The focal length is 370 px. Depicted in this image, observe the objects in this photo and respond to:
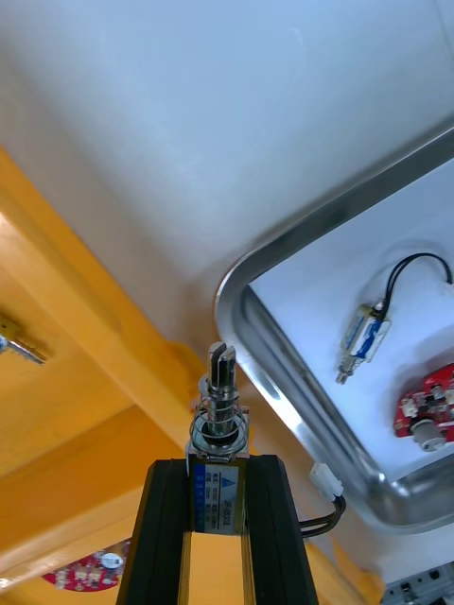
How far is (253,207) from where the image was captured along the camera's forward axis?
19.5 cm

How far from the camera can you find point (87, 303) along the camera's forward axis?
0.469 feet

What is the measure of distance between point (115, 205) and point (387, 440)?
0.801ft

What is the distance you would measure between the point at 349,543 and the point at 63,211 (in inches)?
14.00

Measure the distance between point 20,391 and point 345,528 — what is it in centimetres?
28.7

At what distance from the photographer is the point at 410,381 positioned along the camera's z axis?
24.4 cm

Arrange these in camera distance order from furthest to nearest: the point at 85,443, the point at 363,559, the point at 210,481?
the point at 363,559 > the point at 85,443 > the point at 210,481

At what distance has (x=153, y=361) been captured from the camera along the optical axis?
163 millimetres

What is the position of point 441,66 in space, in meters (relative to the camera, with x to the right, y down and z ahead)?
(0.102, -0.104, 0.169)

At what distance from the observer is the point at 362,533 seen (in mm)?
321

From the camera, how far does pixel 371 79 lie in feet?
0.559

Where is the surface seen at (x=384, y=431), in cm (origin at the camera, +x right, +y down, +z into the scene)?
(11.9, 9.9, 26.3)

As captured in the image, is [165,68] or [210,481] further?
[165,68]

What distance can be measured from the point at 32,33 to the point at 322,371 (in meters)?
0.235

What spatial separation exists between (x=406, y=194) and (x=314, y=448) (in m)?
0.156

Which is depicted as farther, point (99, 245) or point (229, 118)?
point (99, 245)

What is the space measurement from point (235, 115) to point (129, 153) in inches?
2.16

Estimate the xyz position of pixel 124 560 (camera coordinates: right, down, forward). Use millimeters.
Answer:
(-74, 210, 289)

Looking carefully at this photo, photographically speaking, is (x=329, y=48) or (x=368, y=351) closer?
(x=329, y=48)

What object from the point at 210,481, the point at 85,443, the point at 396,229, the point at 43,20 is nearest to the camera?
the point at 210,481

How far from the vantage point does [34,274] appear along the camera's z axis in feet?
0.447

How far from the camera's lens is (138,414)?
0.242 metres

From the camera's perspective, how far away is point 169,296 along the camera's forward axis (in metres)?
0.216
